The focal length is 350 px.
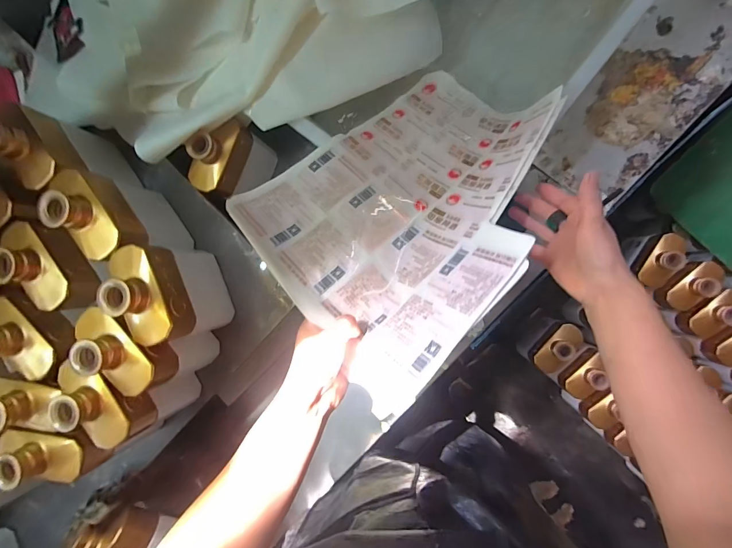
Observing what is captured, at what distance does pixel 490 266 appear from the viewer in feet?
1.134

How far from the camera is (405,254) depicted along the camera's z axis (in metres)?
0.412

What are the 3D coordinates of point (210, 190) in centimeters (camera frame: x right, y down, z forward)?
(-22.5, -12.1, 50.5)

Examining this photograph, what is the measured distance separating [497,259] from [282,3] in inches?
15.31

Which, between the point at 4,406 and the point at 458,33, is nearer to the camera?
the point at 4,406

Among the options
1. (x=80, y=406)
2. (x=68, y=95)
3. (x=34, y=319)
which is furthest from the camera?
(x=68, y=95)

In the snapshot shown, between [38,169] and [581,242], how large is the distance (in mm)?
596

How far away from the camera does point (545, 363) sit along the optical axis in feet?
2.397

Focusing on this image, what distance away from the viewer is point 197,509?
27.5cm

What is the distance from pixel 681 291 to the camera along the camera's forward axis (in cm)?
70.5

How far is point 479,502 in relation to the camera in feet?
1.391

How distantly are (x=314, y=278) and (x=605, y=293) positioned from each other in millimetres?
291

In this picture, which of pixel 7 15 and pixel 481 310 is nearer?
pixel 481 310

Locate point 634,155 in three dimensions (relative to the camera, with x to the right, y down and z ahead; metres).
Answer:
(0.411, -0.182, 0.534)

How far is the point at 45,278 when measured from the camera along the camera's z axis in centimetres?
39.4

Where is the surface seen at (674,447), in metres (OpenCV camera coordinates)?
(0.251, 0.141, 0.284)

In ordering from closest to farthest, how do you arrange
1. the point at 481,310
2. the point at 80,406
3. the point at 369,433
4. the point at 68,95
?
the point at 481,310, the point at 80,406, the point at 68,95, the point at 369,433

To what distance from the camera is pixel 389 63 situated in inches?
19.05

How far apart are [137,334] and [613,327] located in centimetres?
49.1

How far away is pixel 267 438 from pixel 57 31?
0.678 meters

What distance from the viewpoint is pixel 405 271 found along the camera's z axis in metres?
0.401

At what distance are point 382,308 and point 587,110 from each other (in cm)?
47.1

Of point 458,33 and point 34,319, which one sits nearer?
point 34,319
